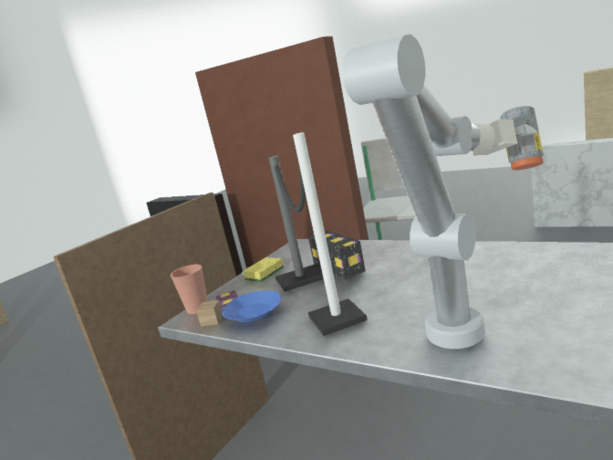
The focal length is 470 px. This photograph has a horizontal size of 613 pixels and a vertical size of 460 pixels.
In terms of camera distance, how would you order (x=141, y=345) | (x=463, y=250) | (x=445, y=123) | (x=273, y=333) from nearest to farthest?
(x=463, y=250)
(x=445, y=123)
(x=273, y=333)
(x=141, y=345)

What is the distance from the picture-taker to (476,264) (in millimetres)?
1141

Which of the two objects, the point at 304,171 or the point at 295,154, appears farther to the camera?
the point at 295,154

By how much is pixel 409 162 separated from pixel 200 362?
4.307 feet

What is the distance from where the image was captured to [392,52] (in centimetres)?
60.0

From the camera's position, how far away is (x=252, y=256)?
278.6 cm

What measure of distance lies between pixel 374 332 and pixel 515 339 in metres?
0.262

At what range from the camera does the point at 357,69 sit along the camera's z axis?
25.00 inches

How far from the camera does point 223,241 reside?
183.6 centimetres

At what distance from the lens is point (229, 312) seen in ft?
3.747

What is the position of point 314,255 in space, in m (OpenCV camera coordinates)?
(0.022, 0.071, 1.336)

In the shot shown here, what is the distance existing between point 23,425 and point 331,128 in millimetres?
2034

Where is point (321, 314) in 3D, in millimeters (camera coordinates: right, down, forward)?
(33, 185, 1030)

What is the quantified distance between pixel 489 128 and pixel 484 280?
13.47 inches

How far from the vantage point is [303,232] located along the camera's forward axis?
2.504 meters

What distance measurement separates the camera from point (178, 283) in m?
1.181

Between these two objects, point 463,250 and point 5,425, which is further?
point 5,425
